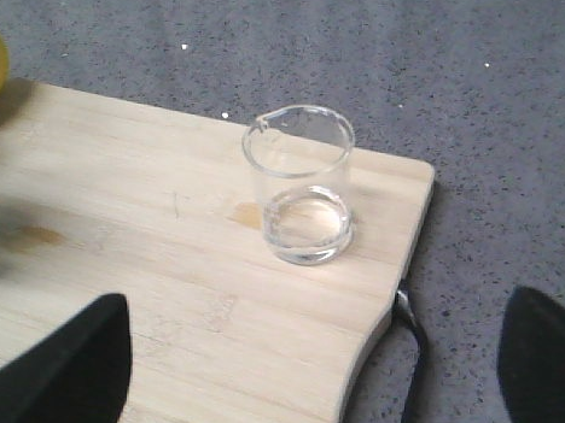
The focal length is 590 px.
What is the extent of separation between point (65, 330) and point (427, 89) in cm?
34.9

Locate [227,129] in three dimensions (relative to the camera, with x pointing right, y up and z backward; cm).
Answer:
(-3.3, 5.0, -35.7)

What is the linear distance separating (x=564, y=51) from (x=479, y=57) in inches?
2.48

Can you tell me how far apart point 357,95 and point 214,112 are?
0.325 ft

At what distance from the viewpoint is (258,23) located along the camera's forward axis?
1.594 feet

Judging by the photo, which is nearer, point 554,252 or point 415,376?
point 415,376

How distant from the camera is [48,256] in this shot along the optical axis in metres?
0.299

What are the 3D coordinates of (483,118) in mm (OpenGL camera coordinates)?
(130, 60, -374)

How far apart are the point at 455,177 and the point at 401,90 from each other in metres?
0.094

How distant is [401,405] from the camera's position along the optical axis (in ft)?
0.802

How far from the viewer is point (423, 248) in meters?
0.302

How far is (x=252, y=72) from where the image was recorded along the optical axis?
0.433 metres

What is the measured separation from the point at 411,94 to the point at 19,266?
259mm

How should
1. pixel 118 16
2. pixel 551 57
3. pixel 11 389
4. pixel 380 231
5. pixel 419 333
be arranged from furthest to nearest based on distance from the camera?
pixel 118 16
pixel 551 57
pixel 380 231
pixel 419 333
pixel 11 389

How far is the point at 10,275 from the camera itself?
0.958 feet

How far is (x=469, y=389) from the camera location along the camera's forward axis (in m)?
0.247

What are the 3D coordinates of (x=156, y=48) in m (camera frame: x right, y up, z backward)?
(-0.099, 0.128, -0.467)

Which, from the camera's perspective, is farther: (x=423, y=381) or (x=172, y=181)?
(x=172, y=181)

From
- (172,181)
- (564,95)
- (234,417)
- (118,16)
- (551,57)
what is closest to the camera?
(234,417)

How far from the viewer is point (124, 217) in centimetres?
31.2

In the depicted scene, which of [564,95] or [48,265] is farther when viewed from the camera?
[564,95]

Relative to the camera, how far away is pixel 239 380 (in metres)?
0.241

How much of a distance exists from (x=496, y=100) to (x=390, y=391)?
0.225 m
